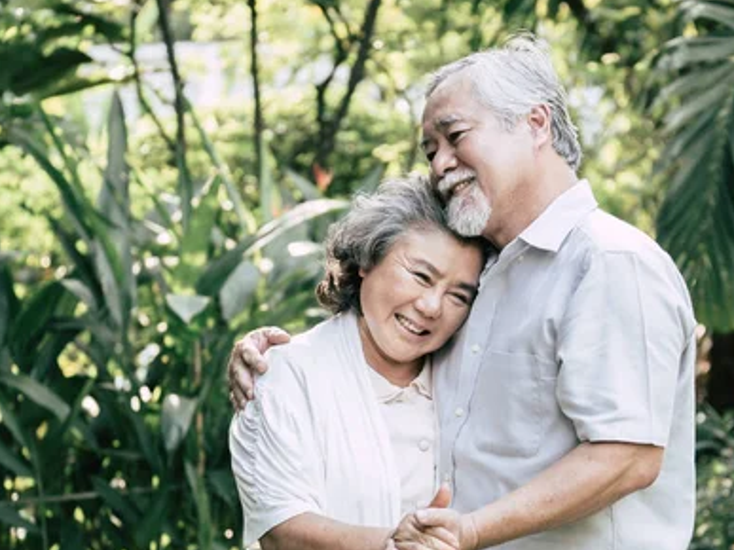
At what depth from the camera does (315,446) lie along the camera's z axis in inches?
96.3

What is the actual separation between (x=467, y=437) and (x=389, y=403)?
16 centimetres

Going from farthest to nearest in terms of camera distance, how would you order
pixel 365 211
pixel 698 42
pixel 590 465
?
1. pixel 698 42
2. pixel 365 211
3. pixel 590 465

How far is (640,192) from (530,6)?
7.30 ft

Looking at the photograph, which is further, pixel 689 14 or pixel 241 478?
pixel 689 14

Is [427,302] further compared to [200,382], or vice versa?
[200,382]

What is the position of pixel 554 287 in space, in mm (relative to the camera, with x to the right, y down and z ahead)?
(292, 19, 2434)

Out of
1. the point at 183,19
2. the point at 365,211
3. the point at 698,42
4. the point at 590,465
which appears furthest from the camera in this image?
the point at 183,19

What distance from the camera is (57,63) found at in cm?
527

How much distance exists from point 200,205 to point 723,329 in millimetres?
2777

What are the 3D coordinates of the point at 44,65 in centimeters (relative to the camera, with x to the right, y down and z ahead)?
(-110, -71, 526)

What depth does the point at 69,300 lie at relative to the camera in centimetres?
500

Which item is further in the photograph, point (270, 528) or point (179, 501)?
point (179, 501)

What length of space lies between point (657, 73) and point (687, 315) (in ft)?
9.22

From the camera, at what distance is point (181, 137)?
5.91 metres

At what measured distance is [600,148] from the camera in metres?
9.13

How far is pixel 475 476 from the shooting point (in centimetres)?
248

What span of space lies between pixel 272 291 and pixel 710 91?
5.07 feet

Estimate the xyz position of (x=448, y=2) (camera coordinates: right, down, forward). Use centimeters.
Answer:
(40, -135, 770)

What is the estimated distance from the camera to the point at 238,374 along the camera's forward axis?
2.58 meters

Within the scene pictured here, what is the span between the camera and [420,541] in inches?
82.8

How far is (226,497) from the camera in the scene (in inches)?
172

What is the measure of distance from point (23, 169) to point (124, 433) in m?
3.14
